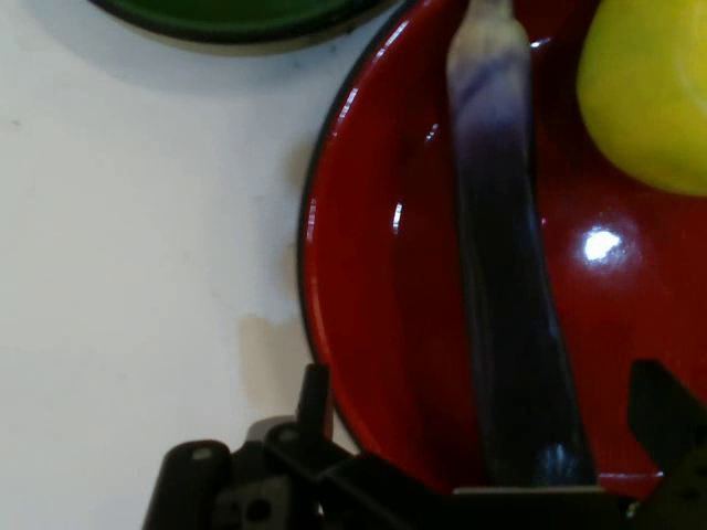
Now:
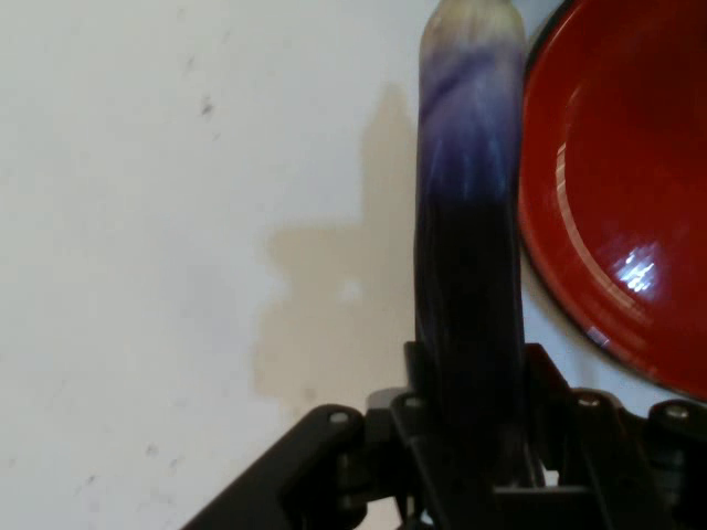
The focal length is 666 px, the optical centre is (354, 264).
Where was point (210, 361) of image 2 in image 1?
out of view
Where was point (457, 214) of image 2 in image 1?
moved
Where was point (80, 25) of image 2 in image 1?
out of view
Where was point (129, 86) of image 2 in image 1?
out of view
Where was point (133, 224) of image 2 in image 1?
out of view
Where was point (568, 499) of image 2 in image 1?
on the gripper
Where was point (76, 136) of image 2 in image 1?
out of view
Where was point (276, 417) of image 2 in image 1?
out of view
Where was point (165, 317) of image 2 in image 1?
out of view
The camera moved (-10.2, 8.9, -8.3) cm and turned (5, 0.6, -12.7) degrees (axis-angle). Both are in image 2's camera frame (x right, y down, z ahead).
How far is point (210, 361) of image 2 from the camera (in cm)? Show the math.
Match in image 1: out of view, so can't triangulate
Depth ≈ 38.2 cm
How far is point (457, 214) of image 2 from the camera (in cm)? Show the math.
Match in image 1: it moved, so can't triangulate
Depth ≈ 15.8 cm
